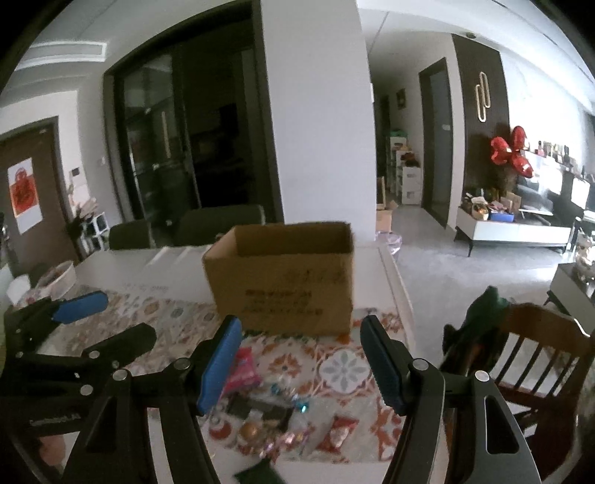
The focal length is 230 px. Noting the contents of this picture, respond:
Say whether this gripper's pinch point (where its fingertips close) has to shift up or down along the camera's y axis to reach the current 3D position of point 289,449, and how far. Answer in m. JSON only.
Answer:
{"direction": "down", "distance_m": 0.199}

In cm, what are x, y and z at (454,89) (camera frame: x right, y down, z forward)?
(157.3, -171.1, 146.6)

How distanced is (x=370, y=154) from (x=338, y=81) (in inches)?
19.27

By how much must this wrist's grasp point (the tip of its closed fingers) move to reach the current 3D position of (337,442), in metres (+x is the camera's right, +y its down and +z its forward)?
(0.040, 0.176, 0.067)

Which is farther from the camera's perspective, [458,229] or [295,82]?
[458,229]

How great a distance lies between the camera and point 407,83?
104.35 inches

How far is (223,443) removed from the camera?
0.211 metres

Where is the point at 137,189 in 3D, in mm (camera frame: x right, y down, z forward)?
(-1458, -595, 1599)

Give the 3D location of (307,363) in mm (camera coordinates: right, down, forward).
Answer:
(9, 166, 328)

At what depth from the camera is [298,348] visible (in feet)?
1.170

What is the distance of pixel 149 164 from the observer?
4.935ft

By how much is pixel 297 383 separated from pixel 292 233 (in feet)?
0.896

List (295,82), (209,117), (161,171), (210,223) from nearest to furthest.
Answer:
1. (210,223)
2. (295,82)
3. (209,117)
4. (161,171)

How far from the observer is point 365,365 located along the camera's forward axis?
0.312 meters

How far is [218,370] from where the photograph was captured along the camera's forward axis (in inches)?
3.01

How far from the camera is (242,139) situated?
1441 mm

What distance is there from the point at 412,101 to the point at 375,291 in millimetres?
3721

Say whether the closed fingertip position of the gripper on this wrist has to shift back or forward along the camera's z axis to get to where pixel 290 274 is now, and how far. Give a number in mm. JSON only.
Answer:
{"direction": "forward", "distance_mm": 190}

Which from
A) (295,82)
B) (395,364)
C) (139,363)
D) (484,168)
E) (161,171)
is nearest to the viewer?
(395,364)

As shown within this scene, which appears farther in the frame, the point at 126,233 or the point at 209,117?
the point at 209,117

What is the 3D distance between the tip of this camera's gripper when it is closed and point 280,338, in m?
0.275

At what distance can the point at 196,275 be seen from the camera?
589 mm

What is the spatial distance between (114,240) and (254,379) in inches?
42.23

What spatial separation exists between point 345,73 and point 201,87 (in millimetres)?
1025

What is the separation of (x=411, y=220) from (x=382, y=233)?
117.8cm

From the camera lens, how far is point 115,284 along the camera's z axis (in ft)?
1.907

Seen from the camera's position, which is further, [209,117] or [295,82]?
[209,117]
